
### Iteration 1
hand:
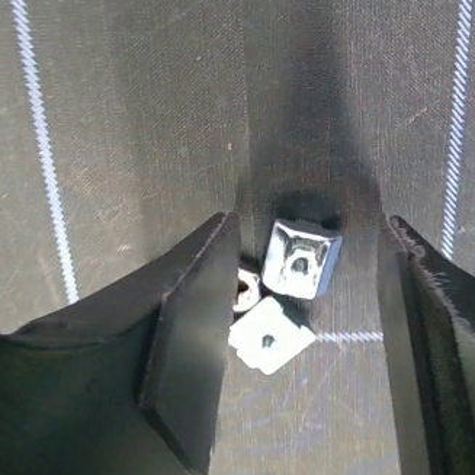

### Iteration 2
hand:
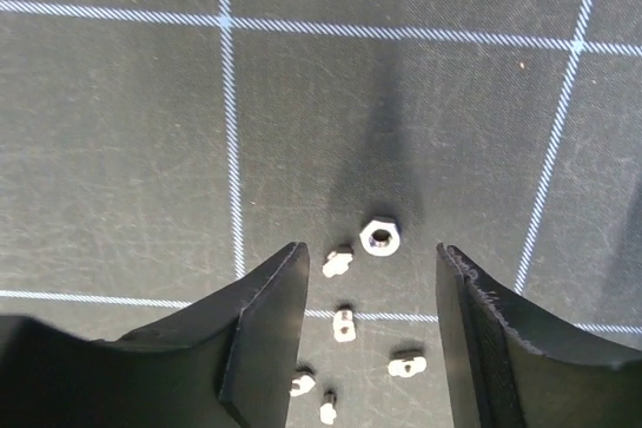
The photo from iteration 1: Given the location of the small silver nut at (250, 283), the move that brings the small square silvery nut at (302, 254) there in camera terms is 0.6 in left, 0.4 in down and 0.2 in forward.
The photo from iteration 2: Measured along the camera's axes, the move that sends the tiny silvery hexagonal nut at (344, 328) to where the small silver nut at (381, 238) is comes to 0.6 in right, 1.5 in up and 0.7 in back.
